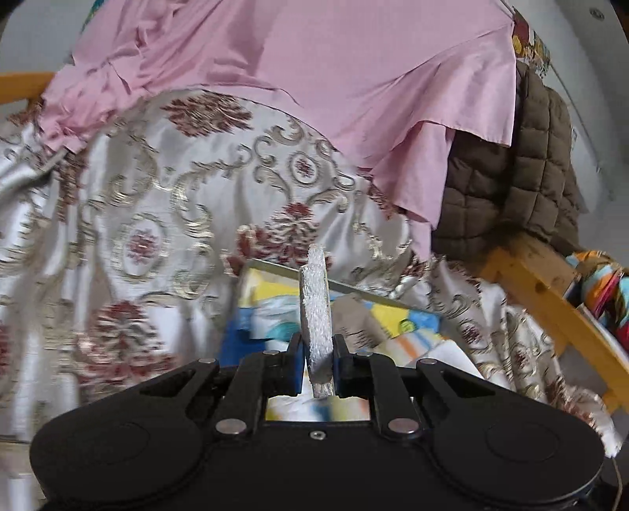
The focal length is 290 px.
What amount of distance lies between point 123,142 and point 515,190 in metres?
0.78

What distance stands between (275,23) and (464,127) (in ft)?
1.90

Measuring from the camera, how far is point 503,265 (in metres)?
0.62

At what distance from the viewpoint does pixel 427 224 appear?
65.5 centimetres

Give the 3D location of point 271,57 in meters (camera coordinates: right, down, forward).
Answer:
(-0.125, -0.576, 0.635)

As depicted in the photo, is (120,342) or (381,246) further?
(381,246)

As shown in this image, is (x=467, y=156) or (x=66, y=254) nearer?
(x=66, y=254)

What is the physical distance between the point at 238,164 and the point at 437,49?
34.46 inches

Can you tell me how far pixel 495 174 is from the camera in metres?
0.63

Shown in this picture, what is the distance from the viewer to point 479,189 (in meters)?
0.66

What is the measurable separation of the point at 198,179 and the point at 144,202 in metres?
0.08

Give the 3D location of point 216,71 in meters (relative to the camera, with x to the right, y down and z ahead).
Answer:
(-0.276, -0.541, 0.630)

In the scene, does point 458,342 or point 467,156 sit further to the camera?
point 467,156

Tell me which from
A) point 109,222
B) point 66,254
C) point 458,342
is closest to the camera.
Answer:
point 66,254

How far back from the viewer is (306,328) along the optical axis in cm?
12.8

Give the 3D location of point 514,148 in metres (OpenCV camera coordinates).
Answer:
(0.503, -0.313, 0.582)

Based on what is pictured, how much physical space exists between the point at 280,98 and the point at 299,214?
306 mm

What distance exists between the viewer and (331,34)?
659mm

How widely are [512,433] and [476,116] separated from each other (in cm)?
77.1

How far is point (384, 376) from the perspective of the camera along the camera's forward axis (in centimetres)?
8.6

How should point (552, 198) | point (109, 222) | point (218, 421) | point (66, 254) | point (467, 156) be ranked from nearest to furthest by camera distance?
point (218, 421), point (66, 254), point (109, 222), point (552, 198), point (467, 156)

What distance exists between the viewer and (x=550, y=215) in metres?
0.51

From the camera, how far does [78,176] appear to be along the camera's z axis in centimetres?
26.5
